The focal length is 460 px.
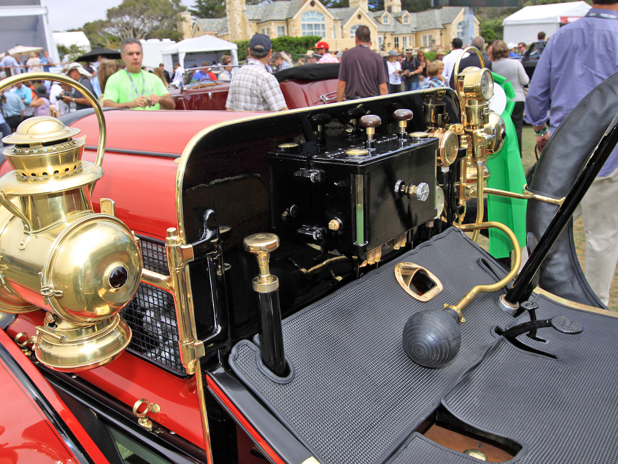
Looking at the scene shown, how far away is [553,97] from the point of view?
314 cm

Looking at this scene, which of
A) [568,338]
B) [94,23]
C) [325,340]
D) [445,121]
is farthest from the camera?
[94,23]

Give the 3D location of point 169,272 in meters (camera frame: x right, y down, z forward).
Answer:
(-0.40, 0.12, 1.32)

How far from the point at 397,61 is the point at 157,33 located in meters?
60.8

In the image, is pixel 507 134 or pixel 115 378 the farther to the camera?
pixel 507 134

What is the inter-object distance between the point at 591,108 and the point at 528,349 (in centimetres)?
110

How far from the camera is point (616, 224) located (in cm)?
285

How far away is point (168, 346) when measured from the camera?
4.87 feet

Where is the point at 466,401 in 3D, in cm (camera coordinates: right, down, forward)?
(50, 54, 149)

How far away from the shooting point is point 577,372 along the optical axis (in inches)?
65.0

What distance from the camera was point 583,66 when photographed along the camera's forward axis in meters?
2.91

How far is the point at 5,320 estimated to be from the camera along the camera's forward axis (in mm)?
2088

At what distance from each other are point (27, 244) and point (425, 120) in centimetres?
167

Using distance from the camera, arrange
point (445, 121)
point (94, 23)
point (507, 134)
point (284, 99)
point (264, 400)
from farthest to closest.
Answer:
point (94, 23) > point (284, 99) > point (507, 134) > point (445, 121) > point (264, 400)

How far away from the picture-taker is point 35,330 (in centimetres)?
198

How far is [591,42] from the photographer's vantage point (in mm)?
2854

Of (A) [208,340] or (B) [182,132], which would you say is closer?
(A) [208,340]

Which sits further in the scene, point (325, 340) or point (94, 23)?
point (94, 23)

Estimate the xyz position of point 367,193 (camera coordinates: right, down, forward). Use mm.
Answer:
(188, -122, 1488)

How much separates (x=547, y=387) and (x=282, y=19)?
55.2 meters

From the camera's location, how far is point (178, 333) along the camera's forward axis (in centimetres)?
141

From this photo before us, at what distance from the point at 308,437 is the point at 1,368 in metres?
0.80

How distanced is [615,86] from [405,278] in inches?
47.7
